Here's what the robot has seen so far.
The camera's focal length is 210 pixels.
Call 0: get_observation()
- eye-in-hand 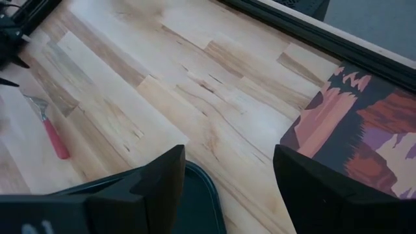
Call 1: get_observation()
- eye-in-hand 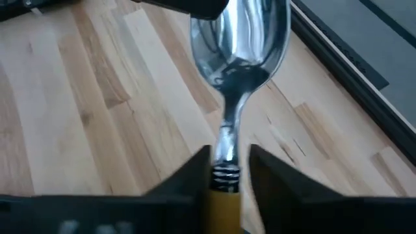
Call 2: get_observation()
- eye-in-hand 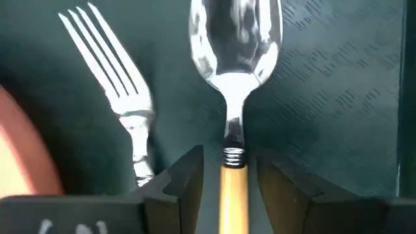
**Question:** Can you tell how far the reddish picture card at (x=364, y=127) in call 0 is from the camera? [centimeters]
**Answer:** Close to 26.8 cm.

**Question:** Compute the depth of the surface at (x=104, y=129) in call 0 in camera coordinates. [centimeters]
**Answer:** Maybe 38.1 cm.

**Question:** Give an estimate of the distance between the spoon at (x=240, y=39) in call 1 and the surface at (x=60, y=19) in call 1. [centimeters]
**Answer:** Straight line: 47.9 cm.

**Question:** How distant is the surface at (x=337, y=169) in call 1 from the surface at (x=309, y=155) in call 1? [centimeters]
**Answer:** Roughly 4.2 cm.

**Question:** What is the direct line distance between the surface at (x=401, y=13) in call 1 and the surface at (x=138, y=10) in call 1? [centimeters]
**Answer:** It's about 203.8 cm.

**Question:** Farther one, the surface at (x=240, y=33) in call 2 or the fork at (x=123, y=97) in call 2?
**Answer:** The more distant is the fork at (x=123, y=97) in call 2.

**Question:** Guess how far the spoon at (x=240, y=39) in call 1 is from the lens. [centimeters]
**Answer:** Estimated at 9.7 cm.

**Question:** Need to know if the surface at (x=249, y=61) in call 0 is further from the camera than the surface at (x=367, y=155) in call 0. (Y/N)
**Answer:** Y

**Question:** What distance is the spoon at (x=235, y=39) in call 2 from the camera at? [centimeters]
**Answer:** The camera is 9.5 cm from the spoon at (x=235, y=39) in call 2.

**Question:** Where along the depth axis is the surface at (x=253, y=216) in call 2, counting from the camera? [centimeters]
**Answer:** Estimated at 12.3 cm.

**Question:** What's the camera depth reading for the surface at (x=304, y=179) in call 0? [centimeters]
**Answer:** I'd estimate 7.7 cm.

